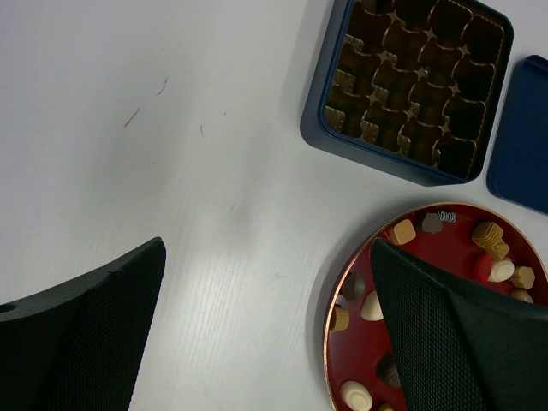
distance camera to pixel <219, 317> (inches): 13.2
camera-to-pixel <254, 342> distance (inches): 13.5
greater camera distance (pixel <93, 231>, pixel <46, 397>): pixel <93, 231>
